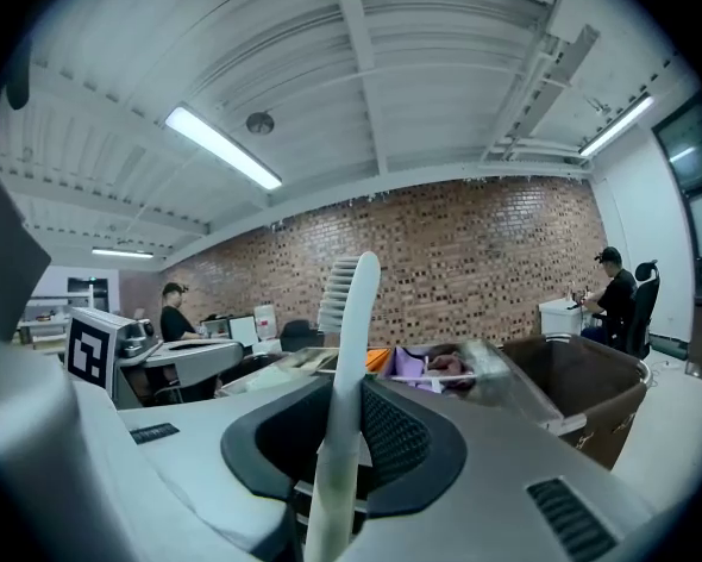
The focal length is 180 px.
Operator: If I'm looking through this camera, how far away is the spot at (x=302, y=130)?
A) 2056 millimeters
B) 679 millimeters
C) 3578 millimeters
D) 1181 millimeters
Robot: A
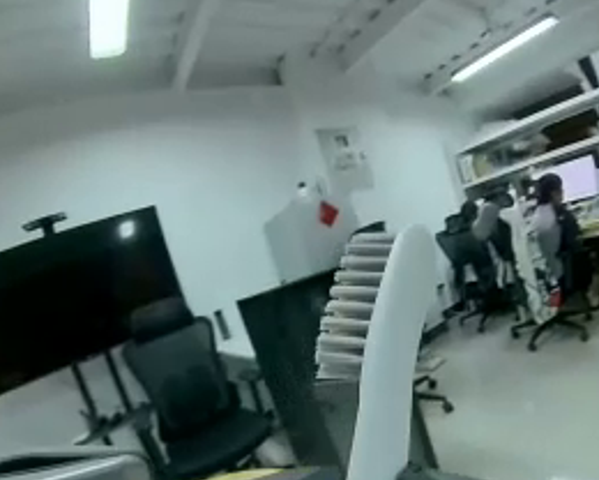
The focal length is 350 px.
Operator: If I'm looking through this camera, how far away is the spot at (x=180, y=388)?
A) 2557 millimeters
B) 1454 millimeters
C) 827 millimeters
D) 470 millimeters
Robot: A
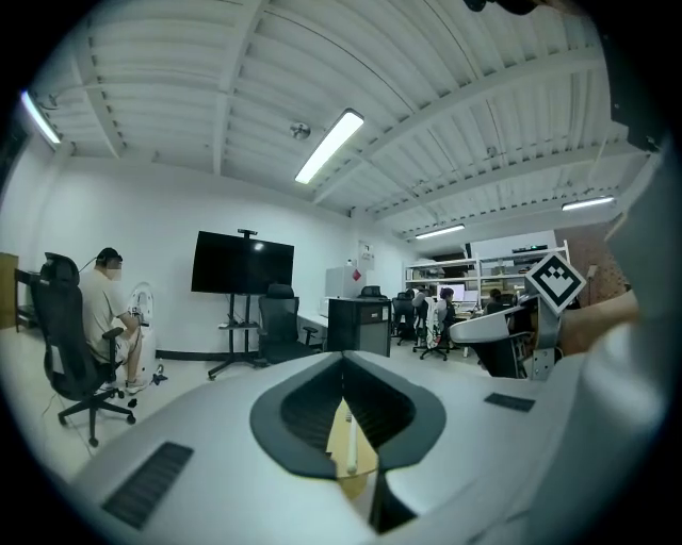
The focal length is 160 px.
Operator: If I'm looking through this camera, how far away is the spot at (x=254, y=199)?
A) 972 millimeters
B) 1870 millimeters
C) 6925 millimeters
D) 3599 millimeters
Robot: D
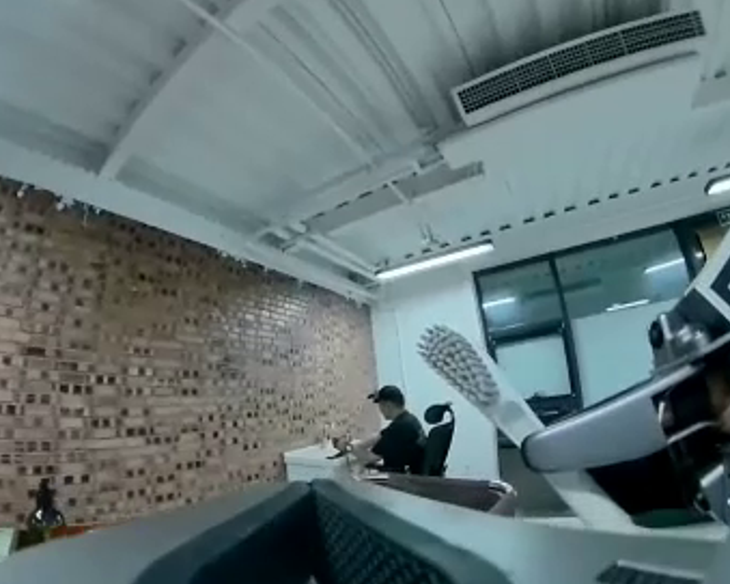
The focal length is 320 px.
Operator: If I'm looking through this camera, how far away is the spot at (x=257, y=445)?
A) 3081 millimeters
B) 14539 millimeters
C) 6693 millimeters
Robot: A
